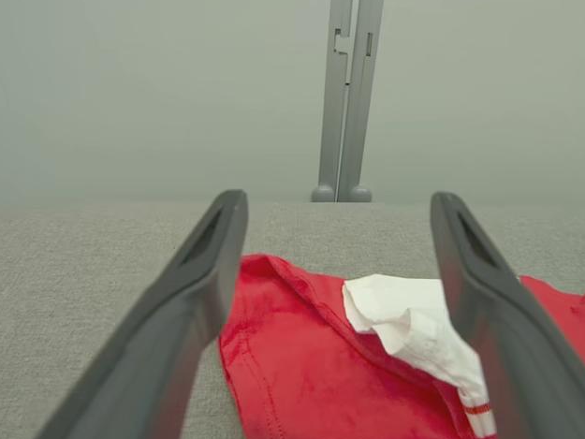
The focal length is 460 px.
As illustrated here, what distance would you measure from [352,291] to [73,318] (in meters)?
0.190

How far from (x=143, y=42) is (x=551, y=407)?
2.361ft

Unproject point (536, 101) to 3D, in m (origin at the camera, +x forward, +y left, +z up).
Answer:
(0.734, -0.415, 0.200)

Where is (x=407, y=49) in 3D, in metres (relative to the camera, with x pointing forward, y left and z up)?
(0.685, -0.180, 0.267)

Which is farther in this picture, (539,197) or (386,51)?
(539,197)

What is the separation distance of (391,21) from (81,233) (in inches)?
20.47

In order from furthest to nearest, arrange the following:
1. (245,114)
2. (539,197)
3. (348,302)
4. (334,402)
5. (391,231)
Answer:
(539,197)
(245,114)
(391,231)
(348,302)
(334,402)

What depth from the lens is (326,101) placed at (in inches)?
28.60

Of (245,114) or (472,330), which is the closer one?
(472,330)

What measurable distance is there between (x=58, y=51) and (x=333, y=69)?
410 millimetres

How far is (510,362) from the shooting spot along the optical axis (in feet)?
0.230

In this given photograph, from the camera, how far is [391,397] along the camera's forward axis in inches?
9.93

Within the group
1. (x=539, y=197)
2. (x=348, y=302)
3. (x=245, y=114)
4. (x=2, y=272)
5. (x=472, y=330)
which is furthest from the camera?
(x=539, y=197)

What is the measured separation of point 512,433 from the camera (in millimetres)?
67

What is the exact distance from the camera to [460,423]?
9.19 inches

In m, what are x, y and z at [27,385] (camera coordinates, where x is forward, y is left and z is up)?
(0.276, 0.151, -0.094)

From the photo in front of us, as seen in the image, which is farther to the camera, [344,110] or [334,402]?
[344,110]

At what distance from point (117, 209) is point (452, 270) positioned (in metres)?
0.431

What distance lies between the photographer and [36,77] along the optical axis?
69.1 cm

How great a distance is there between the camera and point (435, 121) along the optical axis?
74.7 centimetres

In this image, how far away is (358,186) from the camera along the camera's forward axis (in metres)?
0.809

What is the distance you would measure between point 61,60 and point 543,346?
0.764m

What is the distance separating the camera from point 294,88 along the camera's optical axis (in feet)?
2.338
